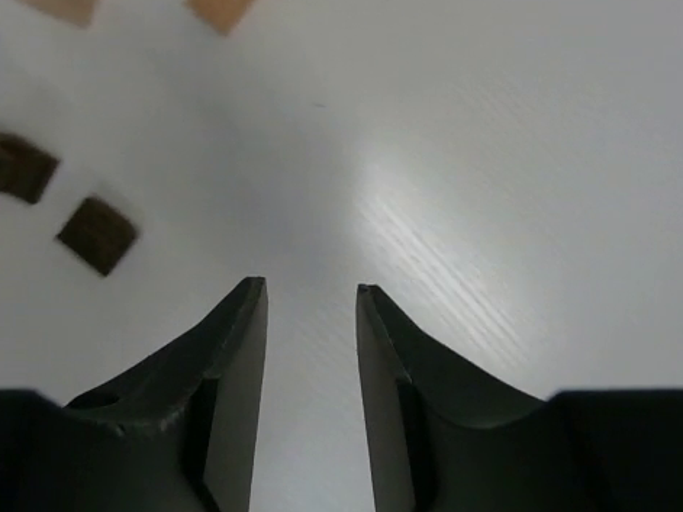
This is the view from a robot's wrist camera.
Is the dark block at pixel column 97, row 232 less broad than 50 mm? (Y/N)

Y

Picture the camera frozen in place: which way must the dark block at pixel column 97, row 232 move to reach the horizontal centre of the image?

Right

